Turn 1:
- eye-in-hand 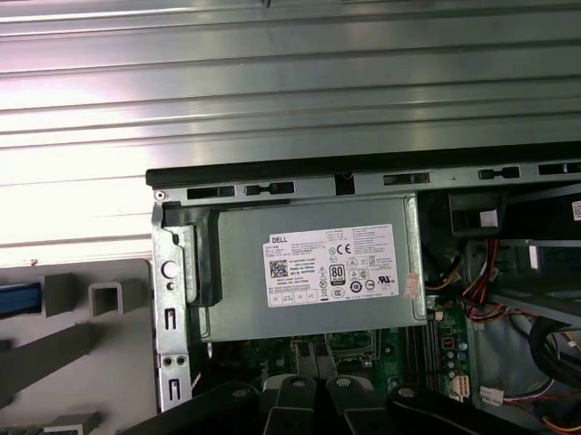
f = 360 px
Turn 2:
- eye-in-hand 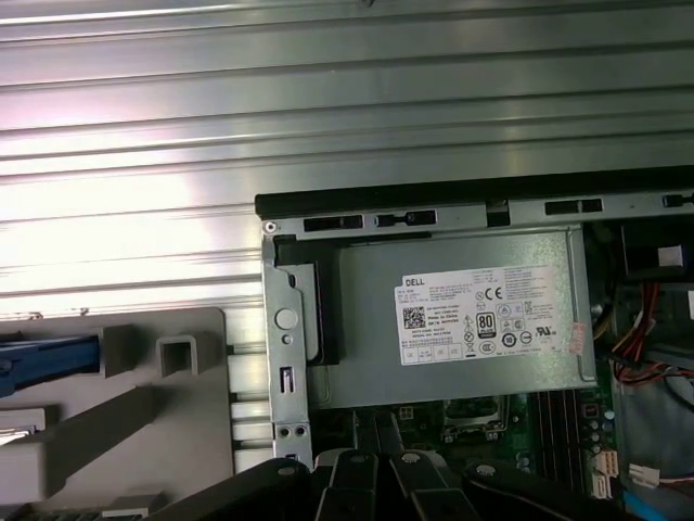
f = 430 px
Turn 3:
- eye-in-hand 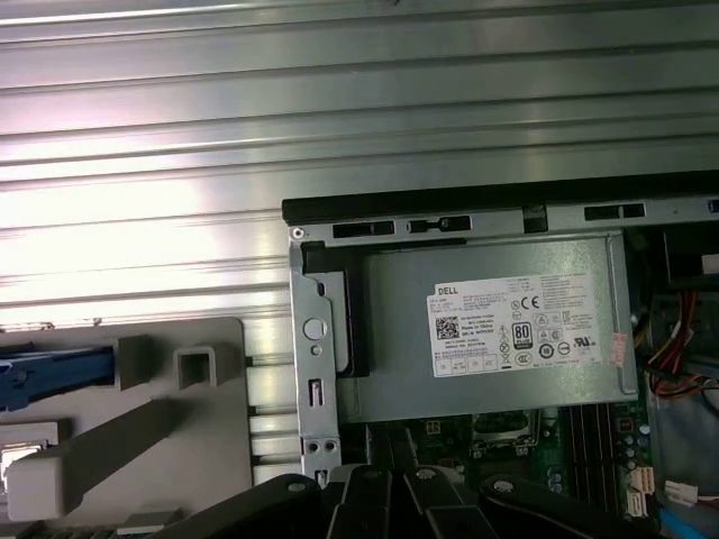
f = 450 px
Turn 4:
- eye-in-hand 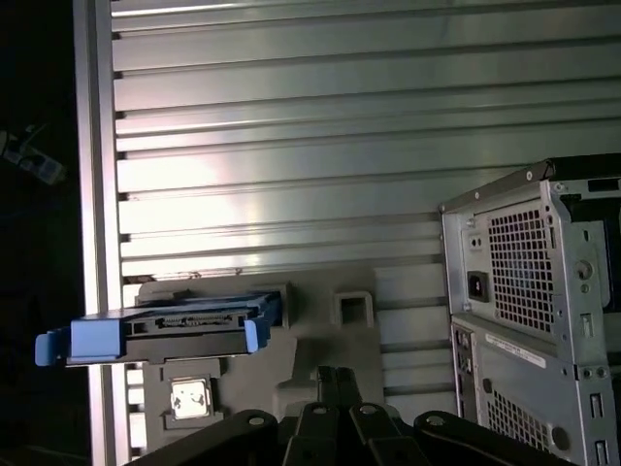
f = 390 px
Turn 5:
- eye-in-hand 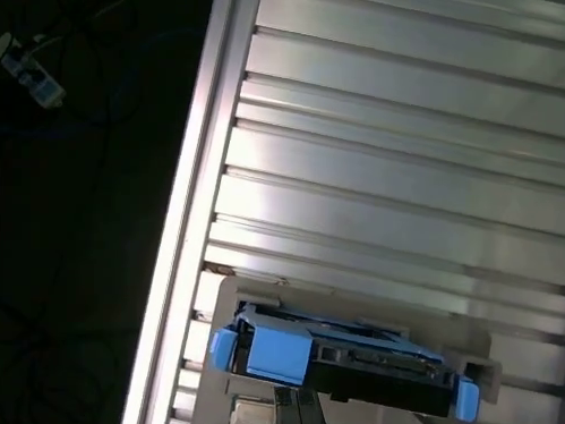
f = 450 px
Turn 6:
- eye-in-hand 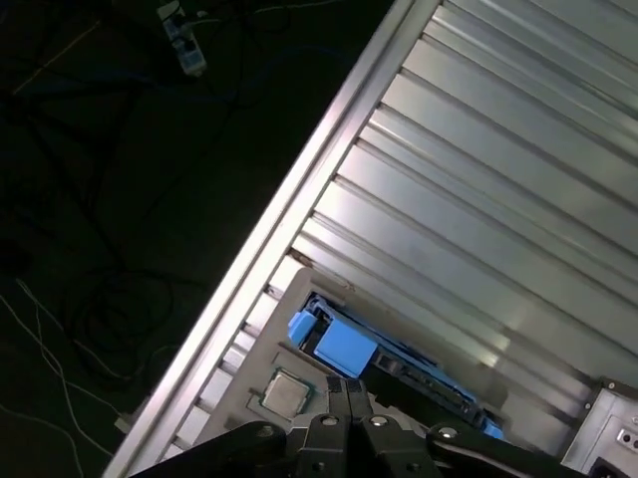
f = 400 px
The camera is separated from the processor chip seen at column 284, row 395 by 333 millimeters.
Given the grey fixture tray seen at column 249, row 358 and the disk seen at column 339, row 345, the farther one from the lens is the grey fixture tray.
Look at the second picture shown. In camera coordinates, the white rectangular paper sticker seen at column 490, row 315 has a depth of 204 millimeters.
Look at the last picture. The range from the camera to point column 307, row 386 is 333 millimeters.
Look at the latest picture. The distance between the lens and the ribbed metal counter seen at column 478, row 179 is 363 millimeters.
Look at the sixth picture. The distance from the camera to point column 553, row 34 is 370 millimeters.
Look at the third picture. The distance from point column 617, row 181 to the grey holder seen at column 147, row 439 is 334 millimeters.
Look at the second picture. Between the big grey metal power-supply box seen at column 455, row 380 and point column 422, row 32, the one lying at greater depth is point column 422, row 32.
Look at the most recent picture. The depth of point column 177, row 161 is 1181 millimeters.
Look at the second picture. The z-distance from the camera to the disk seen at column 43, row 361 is 262 millimeters.
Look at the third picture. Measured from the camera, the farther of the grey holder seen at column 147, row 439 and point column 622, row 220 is the grey holder seen at column 147, row 439.
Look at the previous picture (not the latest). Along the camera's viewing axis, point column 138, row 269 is 1151 millimeters out.
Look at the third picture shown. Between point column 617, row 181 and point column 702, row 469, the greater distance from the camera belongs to point column 702, row 469.
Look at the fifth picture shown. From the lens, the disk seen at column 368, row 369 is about 200 millimeters away.
